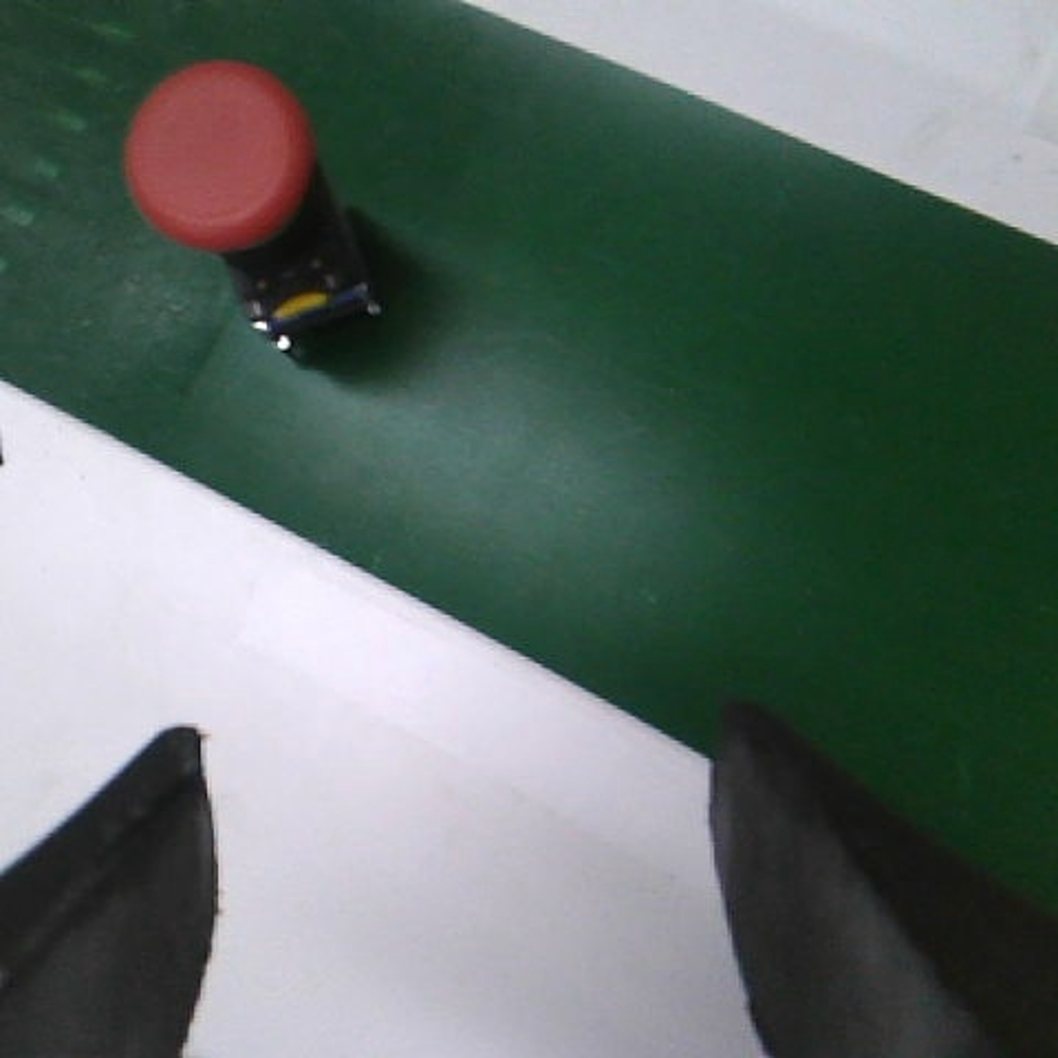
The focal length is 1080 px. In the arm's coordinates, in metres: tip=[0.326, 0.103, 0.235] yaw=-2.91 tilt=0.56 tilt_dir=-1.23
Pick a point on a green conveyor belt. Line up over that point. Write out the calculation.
Green conveyor belt: pixel (710, 413)
Where the gripper would land: (529, 746)
Error right in the picture ≈ 0.050 m
Error up in the picture ≈ 0.082 m
Picture right, in the arm's axes = (cos(yaw), sin(yaw)) = (cos(-2.91), sin(-2.91)) = (-0.973, -0.230)
Picture up, in the arm's axes = (-sin(yaw), cos(yaw)) = (0.230, -0.973)
Move = error right × picture right + error up × picture up = 0.050 × (-0.973, -0.230) + 0.082 × (0.230, -0.973) = (-0.030, -0.091) m
Goal = tip + move = (0.326, 0.103) + (-0.030, -0.091) = (0.296, 0.012) m
Length of the move = √((-0.030)² + (-0.091)²) = 0.096 m
Lined up before moving (within 0.02 m)? 0.096 ≥ 0.02, so no
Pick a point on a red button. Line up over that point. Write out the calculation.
Red button: pixel (221, 148)
Where the gripper would land: (529, 746)
Error right in the picture ≈ -0.050 m
Error up in the picture ≈ 0.116 m
Picture right, in the arm's axes = (cos(yaw), sin(yaw)) = (cos(-2.91), sin(-2.91)) = (-0.973, -0.230)
Picture up, in the arm's axes = (-sin(yaw), cos(yaw)) = (0.230, -0.973)
Move = error right × picture right + error up × picture up = -0.050 × (-0.973, -0.230) + 0.116 × (0.230, -0.973) = (0.075, -0.101) m
Goal = tip + move = (0.326, 0.103) + (0.075, -0.101) = (0.401, 0.002) m
Length of the move = √(0.075² + (-0.101)²) = 0.126 m
Lined up before moving (within 0.02 m)? 0.126 ≥ 0.02, so no
